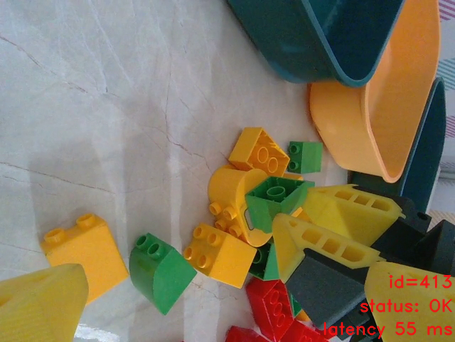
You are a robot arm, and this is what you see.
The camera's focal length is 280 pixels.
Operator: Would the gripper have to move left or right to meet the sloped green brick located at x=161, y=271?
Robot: Left
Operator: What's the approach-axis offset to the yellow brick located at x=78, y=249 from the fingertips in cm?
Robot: Roughly 4.2 centimetres
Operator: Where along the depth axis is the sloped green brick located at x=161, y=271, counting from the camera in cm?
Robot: Roughly 15.8 centimetres
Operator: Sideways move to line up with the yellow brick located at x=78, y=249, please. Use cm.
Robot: Left by 7.5 centimetres
